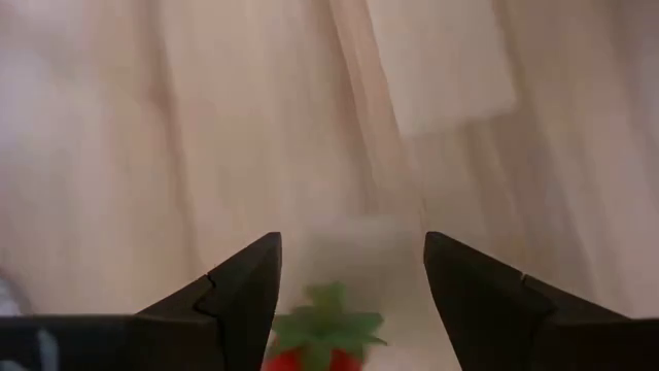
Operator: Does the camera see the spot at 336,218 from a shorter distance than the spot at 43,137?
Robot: Yes.
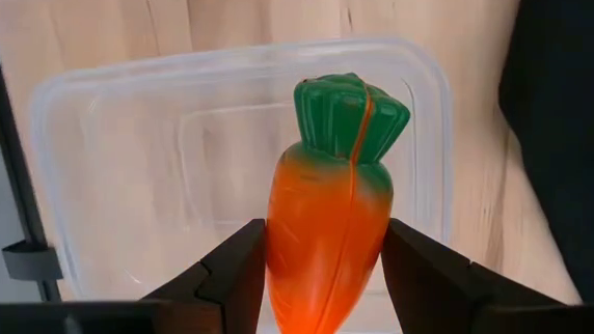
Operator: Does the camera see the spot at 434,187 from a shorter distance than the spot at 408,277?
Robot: No.
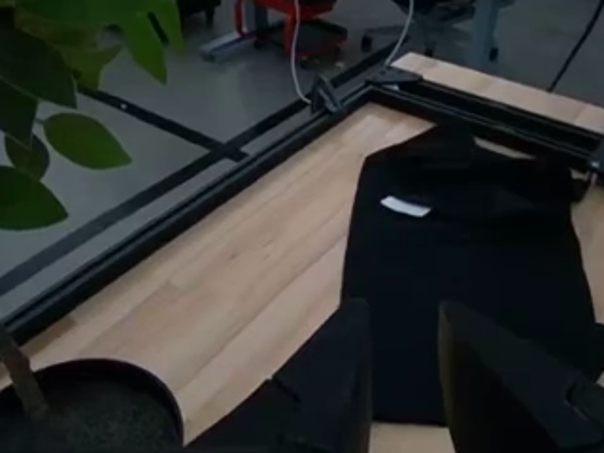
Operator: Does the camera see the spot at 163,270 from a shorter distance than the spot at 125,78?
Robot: Yes.
